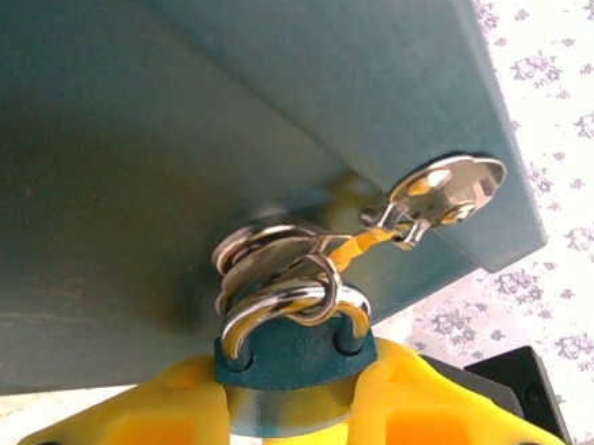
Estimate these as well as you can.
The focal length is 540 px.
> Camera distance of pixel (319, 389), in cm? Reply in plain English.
The camera is separated from pixel (319, 389) by 8.1 cm.
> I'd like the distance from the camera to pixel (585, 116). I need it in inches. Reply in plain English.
The depth of pixel (585, 116) is 21.4 in.
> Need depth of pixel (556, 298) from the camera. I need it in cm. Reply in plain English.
The distance between the lens and pixel (556, 298) is 58.0 cm.
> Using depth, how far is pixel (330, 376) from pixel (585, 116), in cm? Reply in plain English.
The straight-line distance between pixel (330, 376) and pixel (585, 116) is 56.0 cm.
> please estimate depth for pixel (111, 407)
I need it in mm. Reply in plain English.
Pixel (111, 407) lies at roughly 72 mm from the camera.
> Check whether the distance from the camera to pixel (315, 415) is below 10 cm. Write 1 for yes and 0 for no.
1
